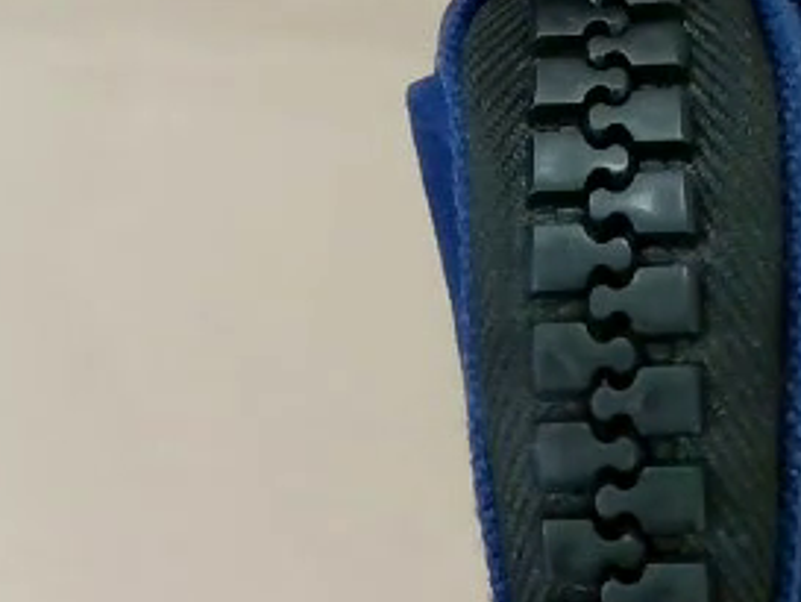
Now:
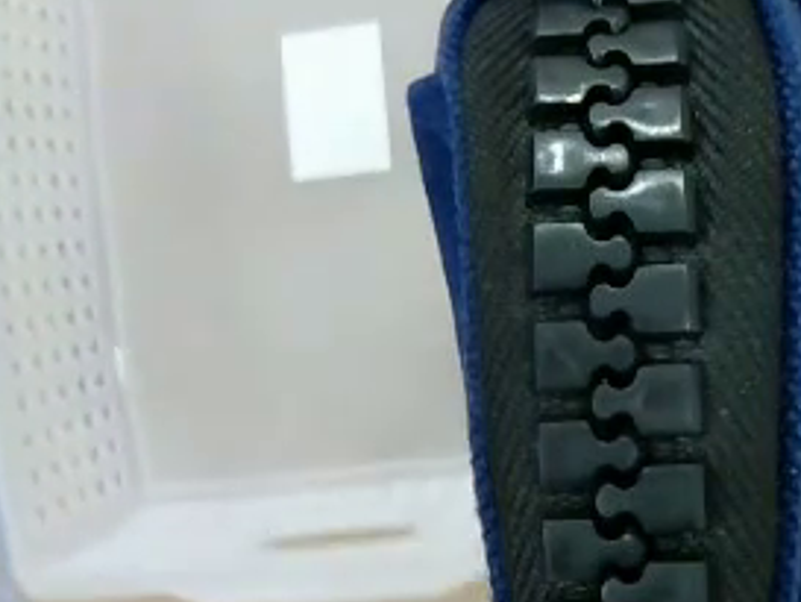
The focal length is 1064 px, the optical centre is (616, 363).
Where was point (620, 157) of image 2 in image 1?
moved
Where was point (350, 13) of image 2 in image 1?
out of view
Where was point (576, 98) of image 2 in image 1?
moved
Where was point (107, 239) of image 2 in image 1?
out of view
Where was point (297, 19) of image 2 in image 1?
out of view
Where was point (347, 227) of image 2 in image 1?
out of view
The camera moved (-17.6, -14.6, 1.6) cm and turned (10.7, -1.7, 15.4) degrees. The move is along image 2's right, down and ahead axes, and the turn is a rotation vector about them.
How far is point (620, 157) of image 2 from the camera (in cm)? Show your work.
Match in image 1: it moved, so can't triangulate
Depth ≈ 7.1 cm
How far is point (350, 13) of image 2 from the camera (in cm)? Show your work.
Match in image 1: out of view, so can't triangulate
Depth ≈ 34.4 cm
